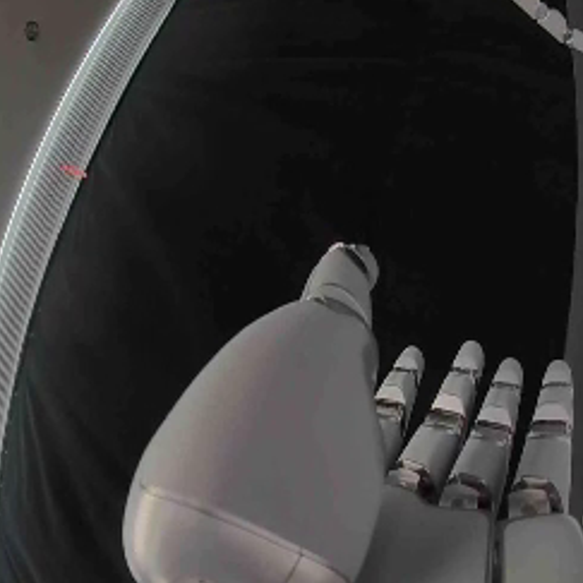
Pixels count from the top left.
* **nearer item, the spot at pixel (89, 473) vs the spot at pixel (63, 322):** the spot at pixel (89, 473)
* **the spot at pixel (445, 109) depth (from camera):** 720 millimetres
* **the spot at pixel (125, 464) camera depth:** 805 millimetres
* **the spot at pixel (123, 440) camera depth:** 826 millimetres
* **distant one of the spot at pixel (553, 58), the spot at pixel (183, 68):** the spot at pixel (183, 68)
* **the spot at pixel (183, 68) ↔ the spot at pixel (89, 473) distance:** 1169 millimetres
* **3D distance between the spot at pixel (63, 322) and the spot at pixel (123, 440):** 471 millimetres
